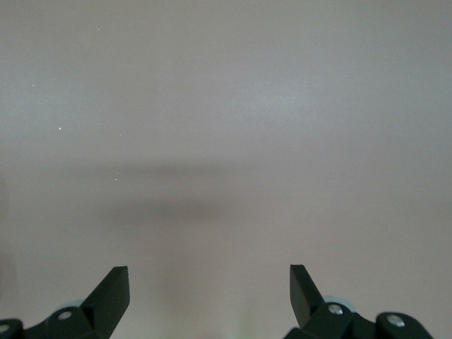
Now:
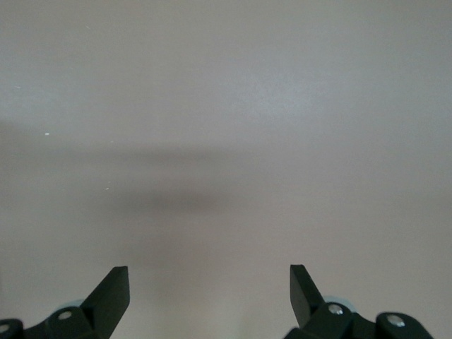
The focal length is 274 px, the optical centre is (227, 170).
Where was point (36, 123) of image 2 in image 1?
[52, 119]
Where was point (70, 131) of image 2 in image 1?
[83, 125]
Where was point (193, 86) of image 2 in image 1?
[198, 82]
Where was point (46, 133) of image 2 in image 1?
[62, 128]
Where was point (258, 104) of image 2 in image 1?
[258, 97]
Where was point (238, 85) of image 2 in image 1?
[239, 80]
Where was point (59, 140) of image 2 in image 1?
[74, 135]
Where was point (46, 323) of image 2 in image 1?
on the gripper
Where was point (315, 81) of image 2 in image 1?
[310, 76]
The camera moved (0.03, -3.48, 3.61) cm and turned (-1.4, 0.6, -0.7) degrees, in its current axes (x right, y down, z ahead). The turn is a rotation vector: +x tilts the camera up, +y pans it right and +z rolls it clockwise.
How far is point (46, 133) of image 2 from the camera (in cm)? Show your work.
In image 1: (62, 128)
Lens distortion: small
Without the rotation = (62, 128) rotated by (1.4, -0.6, 0.7) degrees = (58, 119)
Parallax in y = 119 - 133 = -14 px
Pixels from centre = 119 - 170 = -51 px
Depth = (focal length · move down - pixels from centre · move ahead) / parallax = (274 · (-3.48) - (-51) · 3.61) / (-14) = (-953.52 - (-184.11)) / (-14) = -769.41 / (-14) = 55.0 cm
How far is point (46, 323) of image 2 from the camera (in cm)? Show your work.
In image 1: it moves with the camera, so can't triangulate
Depth by eye ≈ 10.1 cm
